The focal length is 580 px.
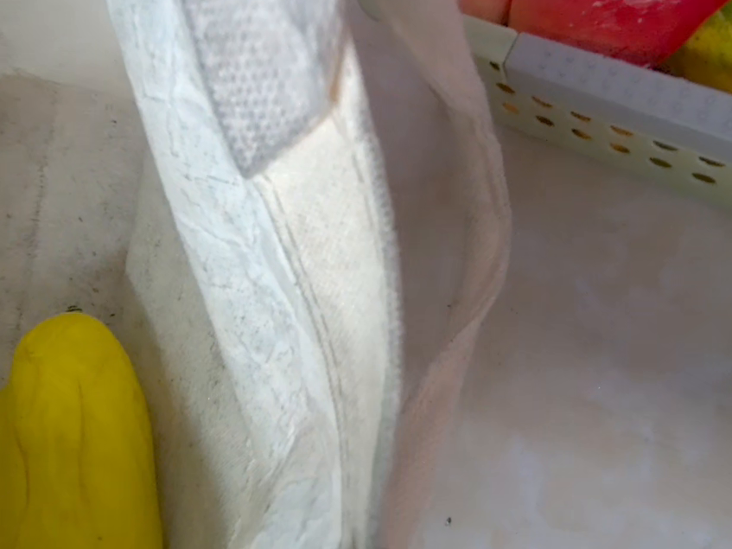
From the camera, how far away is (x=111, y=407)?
21.5cm

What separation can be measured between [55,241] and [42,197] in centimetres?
1.9

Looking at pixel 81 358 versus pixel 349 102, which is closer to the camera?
pixel 349 102

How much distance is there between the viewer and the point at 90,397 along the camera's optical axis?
0.21m

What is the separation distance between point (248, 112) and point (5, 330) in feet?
0.70

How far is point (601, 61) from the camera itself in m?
0.16

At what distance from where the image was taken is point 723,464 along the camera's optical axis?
0.666ft

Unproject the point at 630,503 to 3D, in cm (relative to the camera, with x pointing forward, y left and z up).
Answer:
(21.0, -9.4, -7.6)

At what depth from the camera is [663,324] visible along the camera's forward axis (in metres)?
0.22

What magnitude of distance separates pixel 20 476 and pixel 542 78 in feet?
0.71

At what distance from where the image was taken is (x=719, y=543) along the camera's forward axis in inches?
7.83

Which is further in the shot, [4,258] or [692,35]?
[4,258]

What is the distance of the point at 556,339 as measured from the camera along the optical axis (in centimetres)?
23.0

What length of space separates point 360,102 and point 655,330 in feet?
0.60

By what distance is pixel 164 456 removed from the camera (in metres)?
0.23

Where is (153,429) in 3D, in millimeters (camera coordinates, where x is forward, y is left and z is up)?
(233, 86, -58)

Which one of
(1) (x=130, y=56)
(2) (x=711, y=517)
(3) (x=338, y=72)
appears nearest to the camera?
(3) (x=338, y=72)

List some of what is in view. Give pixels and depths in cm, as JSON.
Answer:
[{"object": "yellow fruit", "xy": [54, 526], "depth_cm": 19.9}]
